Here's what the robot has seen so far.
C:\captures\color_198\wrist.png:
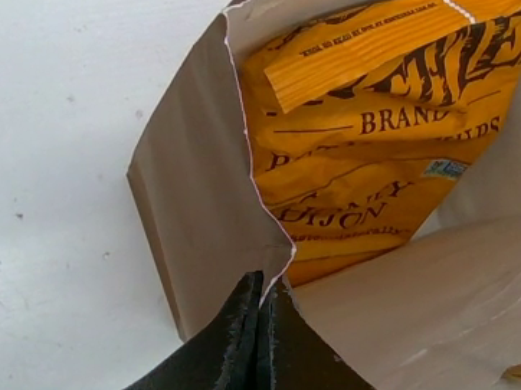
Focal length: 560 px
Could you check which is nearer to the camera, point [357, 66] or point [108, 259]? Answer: point [357, 66]
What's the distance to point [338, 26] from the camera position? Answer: 194 mm
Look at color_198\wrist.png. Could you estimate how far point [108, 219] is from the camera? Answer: 366 mm
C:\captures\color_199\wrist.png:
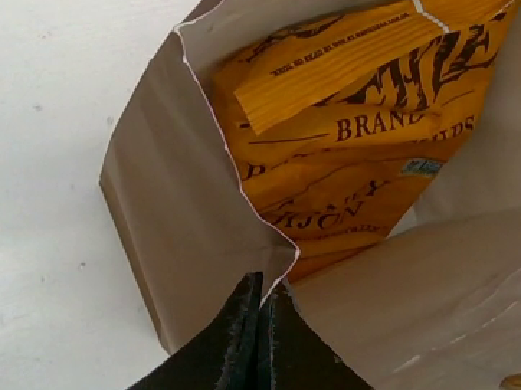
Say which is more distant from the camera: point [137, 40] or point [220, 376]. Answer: point [137, 40]
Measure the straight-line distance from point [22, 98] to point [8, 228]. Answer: 82 mm
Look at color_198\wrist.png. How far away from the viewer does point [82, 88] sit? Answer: 373 mm
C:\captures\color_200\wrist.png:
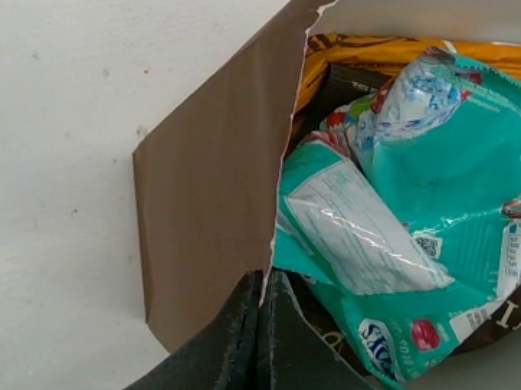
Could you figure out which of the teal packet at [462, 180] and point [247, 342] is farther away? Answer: the teal packet at [462, 180]
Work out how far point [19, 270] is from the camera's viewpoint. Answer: 350 mm
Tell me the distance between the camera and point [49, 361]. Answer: 348 mm
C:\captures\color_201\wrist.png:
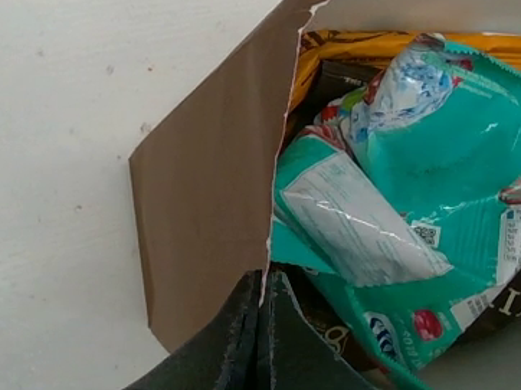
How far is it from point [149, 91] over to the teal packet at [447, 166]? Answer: 241 mm
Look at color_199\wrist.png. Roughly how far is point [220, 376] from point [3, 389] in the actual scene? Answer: 300 mm
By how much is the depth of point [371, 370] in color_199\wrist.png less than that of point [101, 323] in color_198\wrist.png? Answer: 152 mm
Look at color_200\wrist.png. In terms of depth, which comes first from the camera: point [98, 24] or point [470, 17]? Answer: point [470, 17]
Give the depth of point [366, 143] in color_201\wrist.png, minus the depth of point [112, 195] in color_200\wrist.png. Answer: -170 mm
